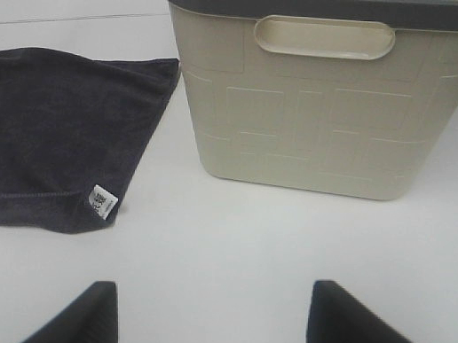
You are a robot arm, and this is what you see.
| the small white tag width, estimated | 0.025 m |
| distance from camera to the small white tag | 0.432 m |
